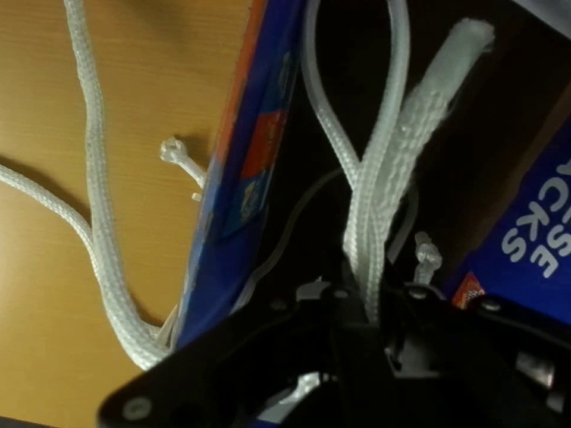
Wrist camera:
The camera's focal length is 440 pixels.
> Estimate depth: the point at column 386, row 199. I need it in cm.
15.3
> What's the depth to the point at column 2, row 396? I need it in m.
0.603
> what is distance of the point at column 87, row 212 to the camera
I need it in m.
0.438
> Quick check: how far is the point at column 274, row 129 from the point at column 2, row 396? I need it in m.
0.645
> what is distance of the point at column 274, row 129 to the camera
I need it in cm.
18.3
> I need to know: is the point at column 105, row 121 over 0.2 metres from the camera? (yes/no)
Yes.
